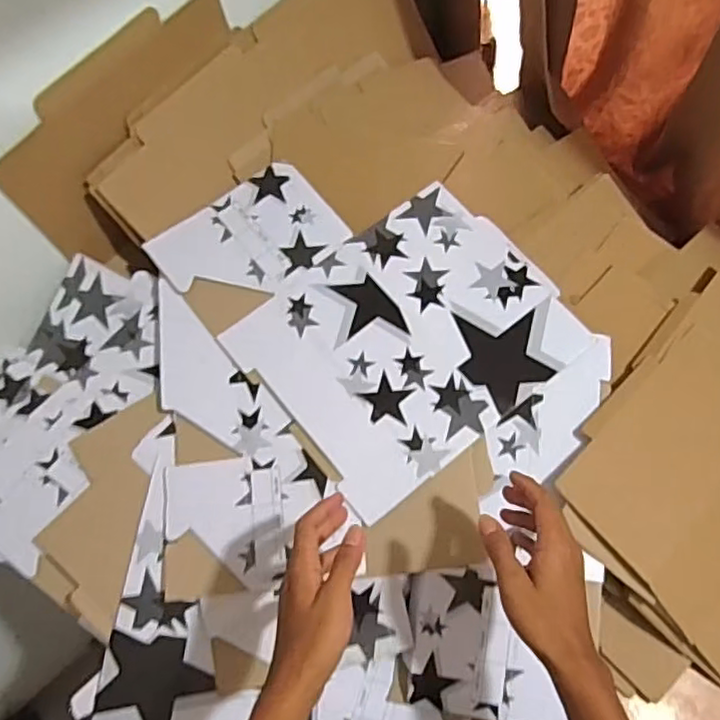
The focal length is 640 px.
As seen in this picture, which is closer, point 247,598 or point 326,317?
point 247,598

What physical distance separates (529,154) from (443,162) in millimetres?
117

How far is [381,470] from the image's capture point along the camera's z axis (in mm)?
675

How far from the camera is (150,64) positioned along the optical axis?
0.76 meters

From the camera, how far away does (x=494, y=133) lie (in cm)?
89.1

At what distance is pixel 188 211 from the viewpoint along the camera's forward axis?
2.728 feet

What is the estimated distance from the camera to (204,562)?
66.4 cm

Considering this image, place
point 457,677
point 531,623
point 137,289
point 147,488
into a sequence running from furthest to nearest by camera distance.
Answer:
1. point 137,289
2. point 147,488
3. point 457,677
4. point 531,623

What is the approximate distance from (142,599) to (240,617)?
0.11m

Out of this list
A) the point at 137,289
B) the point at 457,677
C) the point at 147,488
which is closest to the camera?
the point at 457,677

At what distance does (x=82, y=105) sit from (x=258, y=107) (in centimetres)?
21.0

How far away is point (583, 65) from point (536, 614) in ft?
2.62

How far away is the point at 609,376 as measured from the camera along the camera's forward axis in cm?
69.6

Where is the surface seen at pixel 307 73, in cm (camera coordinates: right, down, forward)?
(-6.0, -36.2, 88.5)

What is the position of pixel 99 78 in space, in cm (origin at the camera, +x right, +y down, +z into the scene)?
(-26.3, -28.4, 73.1)

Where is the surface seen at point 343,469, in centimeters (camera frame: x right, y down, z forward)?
(-1.3, 12.2, 68.3)

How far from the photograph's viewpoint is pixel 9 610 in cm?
137.9

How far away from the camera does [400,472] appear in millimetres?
672

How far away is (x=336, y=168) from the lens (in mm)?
855

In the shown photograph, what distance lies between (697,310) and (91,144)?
0.71m

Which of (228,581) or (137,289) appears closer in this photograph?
(228,581)

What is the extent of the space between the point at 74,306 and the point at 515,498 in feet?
1.90
